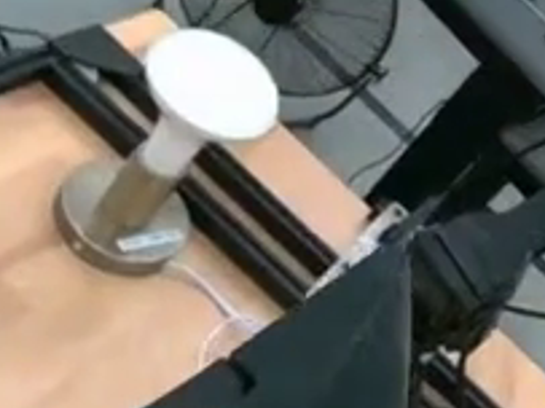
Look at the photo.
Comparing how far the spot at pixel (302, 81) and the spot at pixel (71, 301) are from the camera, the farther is the spot at pixel (302, 81).
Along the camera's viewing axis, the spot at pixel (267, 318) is 72.6 centimeters out.
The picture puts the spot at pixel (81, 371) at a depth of 62.4 centimeters.
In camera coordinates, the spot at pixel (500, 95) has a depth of 100.3 centimeters.
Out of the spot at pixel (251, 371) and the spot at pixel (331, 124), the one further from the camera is the spot at pixel (331, 124).
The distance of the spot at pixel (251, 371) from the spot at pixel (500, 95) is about 97.6 centimeters.
